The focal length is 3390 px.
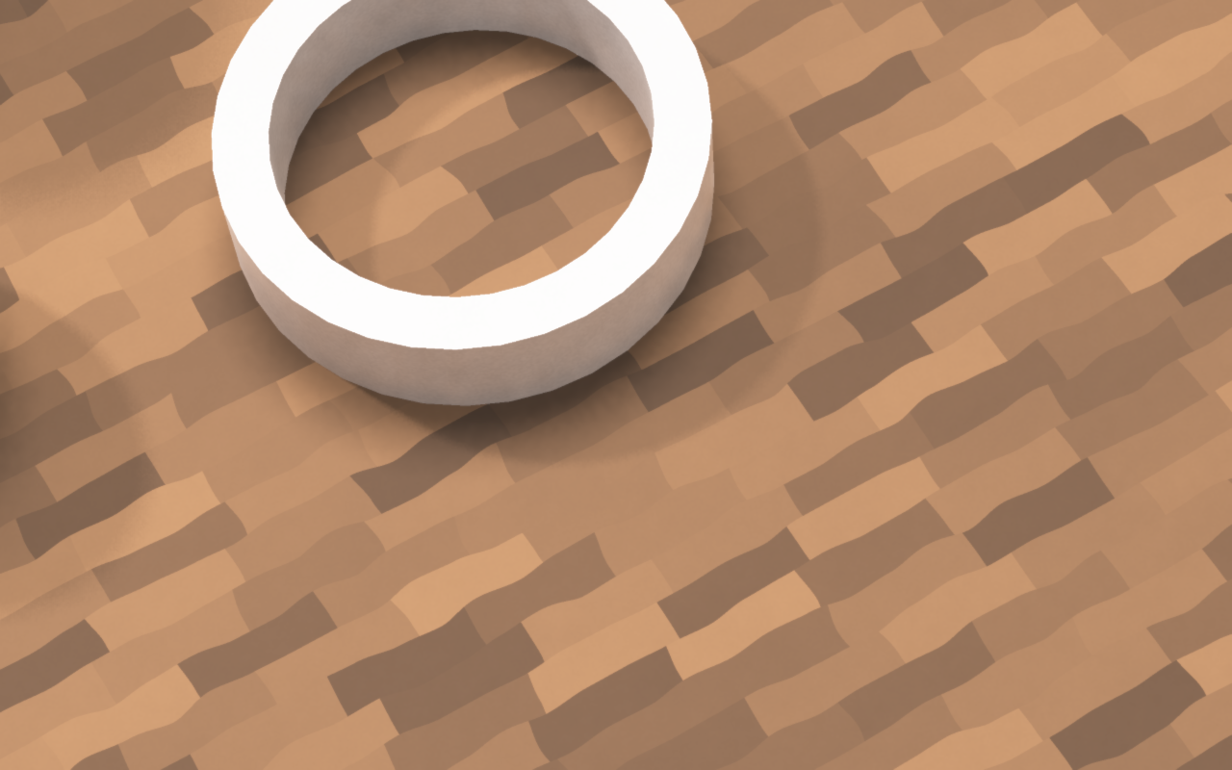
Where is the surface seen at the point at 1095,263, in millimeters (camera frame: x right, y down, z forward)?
(95, -24, 671)

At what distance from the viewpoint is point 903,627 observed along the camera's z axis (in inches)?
25.13

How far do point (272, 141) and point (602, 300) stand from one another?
77 millimetres

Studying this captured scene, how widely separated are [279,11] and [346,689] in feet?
0.457

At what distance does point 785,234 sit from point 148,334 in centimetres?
12.9

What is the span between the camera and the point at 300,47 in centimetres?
67.5

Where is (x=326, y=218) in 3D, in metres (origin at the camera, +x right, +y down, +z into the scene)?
(-0.058, -0.034, 0.684)

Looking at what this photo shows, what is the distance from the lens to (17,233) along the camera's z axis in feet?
2.251

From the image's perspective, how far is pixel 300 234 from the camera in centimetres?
65.5

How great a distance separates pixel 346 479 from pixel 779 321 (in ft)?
0.298

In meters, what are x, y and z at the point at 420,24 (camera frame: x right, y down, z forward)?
(-0.040, -0.074, 0.698)

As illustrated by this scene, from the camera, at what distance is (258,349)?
671mm

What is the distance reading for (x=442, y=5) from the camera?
0.694 meters

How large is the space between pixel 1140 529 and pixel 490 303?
13.1cm

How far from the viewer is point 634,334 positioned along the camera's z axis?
2.181 feet

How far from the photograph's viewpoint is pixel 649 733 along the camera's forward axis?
0.631 meters

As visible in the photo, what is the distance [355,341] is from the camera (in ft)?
2.128

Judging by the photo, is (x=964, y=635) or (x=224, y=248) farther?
(x=224, y=248)

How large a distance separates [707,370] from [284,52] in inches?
4.16

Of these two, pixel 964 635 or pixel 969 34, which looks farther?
pixel 969 34
